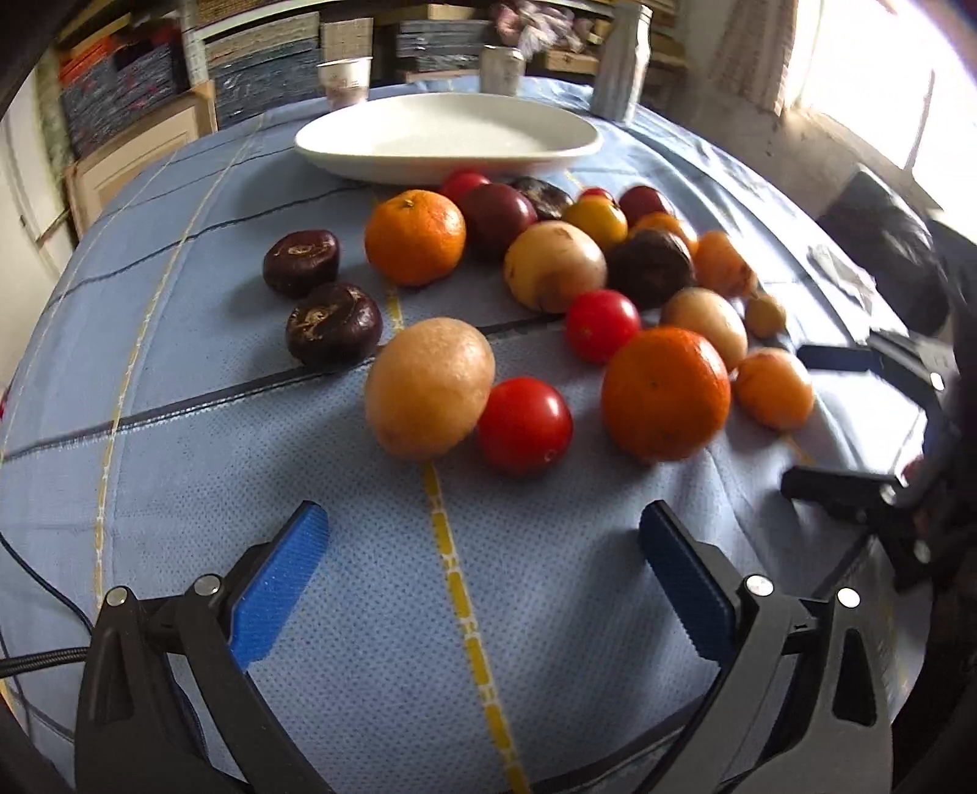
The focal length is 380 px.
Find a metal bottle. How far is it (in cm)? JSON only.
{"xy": [612, 98], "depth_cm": 39.9}
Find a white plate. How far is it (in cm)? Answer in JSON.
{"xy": [412, 138], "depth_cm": 28.9}
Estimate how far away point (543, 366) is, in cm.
15.1
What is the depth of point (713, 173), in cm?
34.5
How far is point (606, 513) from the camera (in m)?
0.115
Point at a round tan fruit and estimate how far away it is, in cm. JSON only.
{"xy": [428, 384], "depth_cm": 10.5}
